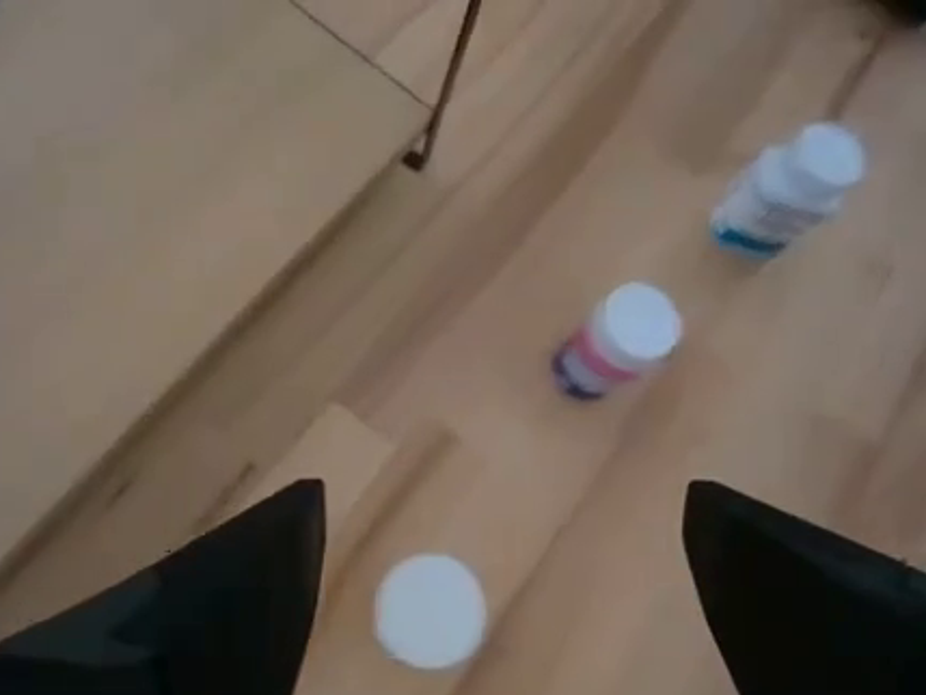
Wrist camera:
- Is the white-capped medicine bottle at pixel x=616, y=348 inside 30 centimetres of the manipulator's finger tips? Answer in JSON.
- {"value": true}
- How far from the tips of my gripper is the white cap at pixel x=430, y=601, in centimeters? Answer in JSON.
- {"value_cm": 18.5}
